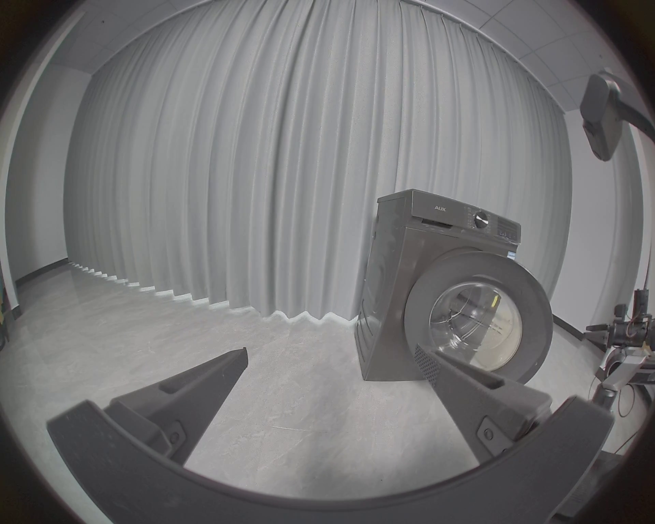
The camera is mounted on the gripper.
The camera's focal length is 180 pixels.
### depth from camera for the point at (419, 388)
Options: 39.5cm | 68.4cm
68.4cm

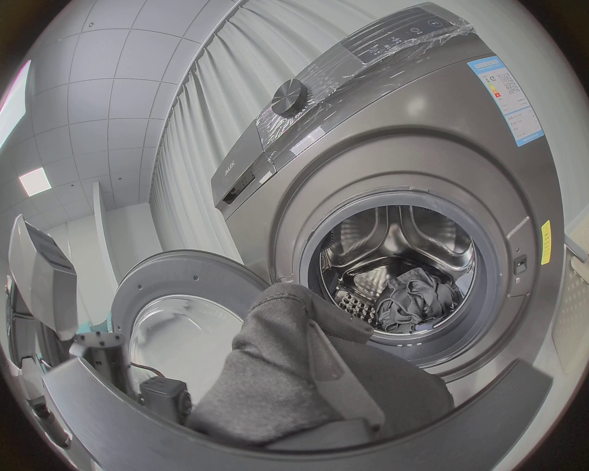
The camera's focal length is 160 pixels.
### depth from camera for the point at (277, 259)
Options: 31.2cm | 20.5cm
31.2cm

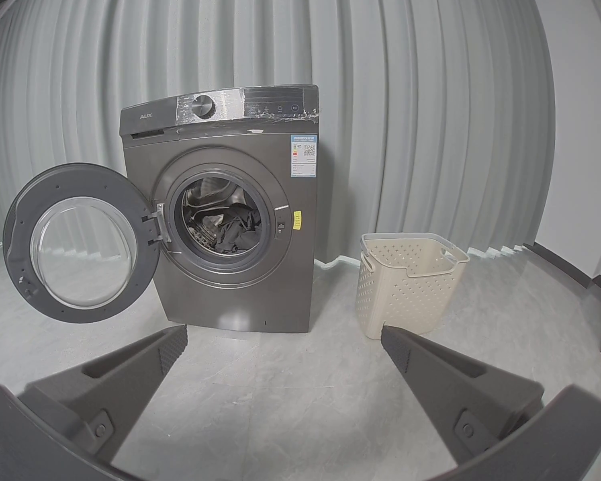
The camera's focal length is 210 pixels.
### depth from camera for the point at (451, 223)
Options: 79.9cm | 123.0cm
123.0cm

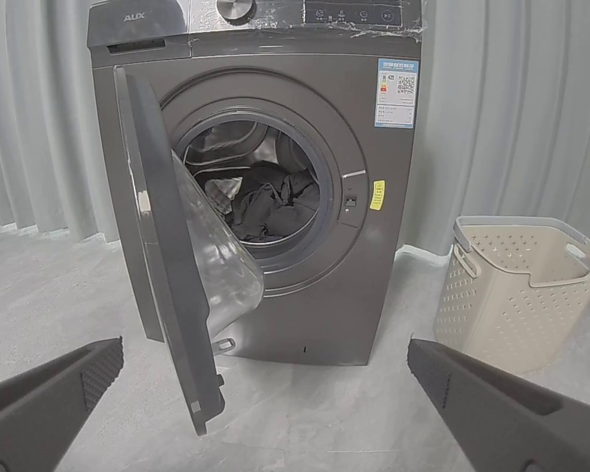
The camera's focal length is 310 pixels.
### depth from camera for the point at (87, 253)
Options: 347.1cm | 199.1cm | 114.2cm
114.2cm

